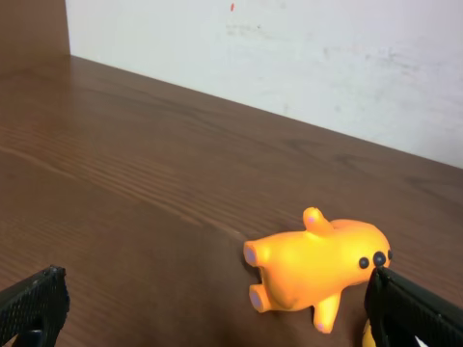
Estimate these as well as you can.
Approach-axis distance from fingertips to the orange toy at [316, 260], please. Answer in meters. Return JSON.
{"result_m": 0.12}
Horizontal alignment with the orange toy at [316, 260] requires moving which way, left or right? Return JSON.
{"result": "right"}
